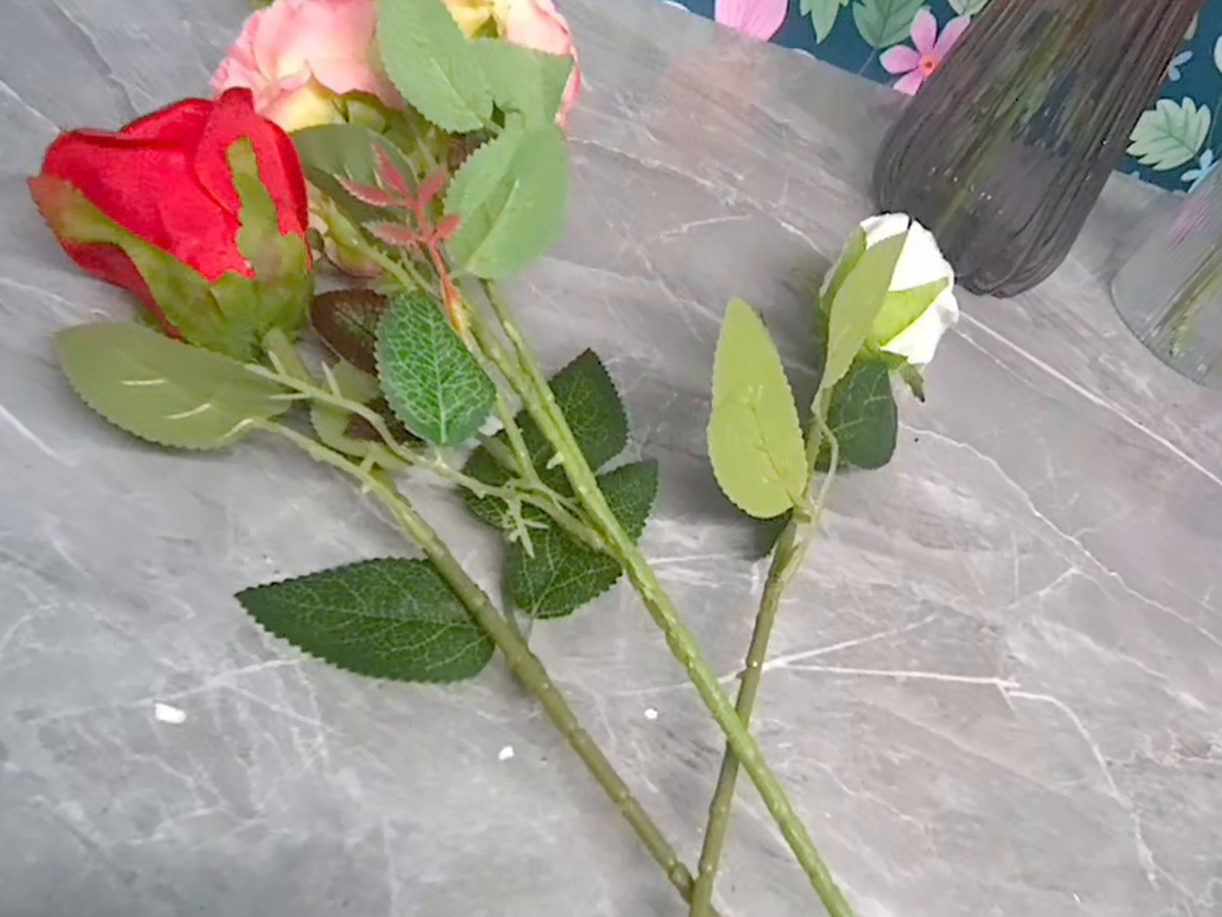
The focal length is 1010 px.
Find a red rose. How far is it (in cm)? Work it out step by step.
Location: (140, 198)
Edge pixels: (80, 266), (307, 205)
Size in pixels = √((307 − 80)² + (266 − 205)²) = 235 px
Actual size ≈ 5.6 cm
Depth = focal length × actual size / size in pixels = 1010 × 5.6 / 235 = 24.1 cm
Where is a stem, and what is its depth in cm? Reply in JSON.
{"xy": [522, 368], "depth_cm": 26.4}
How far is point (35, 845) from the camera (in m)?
0.185
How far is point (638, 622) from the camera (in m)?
0.275
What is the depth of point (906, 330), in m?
0.366
